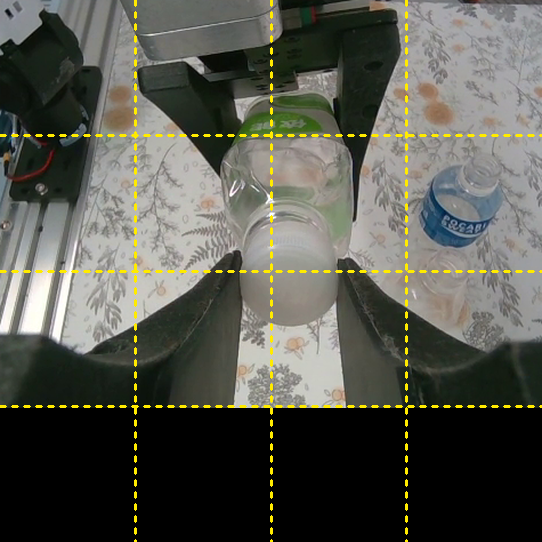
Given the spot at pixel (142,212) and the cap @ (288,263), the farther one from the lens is the spot at pixel (142,212).
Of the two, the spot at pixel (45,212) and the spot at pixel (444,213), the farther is the spot at pixel (45,212).
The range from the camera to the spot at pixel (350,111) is 0.203 m.
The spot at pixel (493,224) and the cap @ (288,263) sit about 0.439 m from each other.
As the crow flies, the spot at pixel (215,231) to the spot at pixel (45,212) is 0.187 m.
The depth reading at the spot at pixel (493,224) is 0.498 m.
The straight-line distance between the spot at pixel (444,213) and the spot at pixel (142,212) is 0.314 m.
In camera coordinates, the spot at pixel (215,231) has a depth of 0.488 m.
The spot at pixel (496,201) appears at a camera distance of 0.366 m.
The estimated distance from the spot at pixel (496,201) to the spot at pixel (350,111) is 0.228 m.
